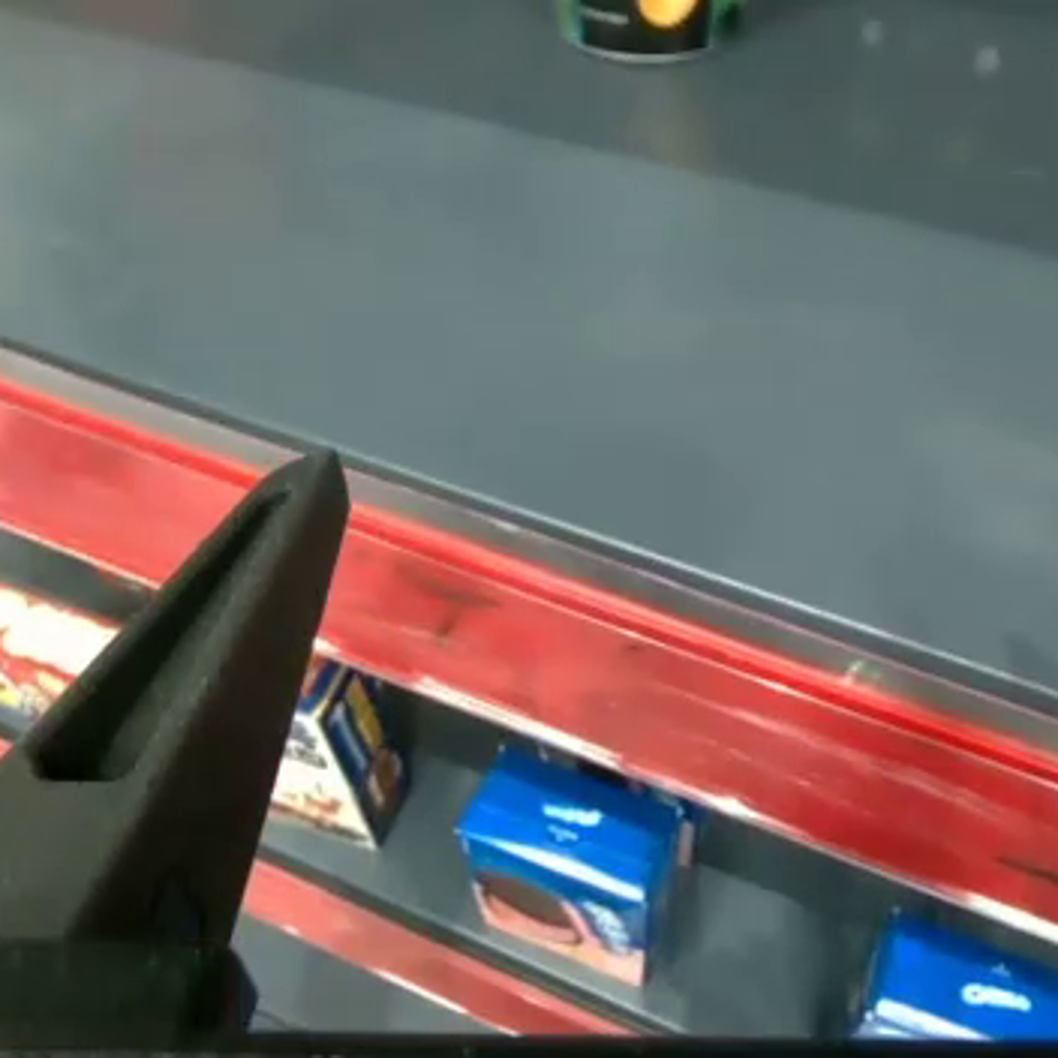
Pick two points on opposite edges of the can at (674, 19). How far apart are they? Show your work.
Actual size ≈ 5.8 cm
Endpoints: (560, 19), (740, 19)
Size in pixels = 740 - 560 = 180 px
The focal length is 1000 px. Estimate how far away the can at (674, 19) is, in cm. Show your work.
Distance = focal length * actual size / size in pixels = 1000 * 5.8 / 180 = 32.2 cm
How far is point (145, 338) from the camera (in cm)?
22.2
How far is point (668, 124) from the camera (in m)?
0.281
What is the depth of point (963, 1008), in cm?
38.8
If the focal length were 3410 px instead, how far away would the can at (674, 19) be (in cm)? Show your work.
Distance = focal length * actual size / size in pixels = 3410 * 5.8 / 180 = 109.9 cm
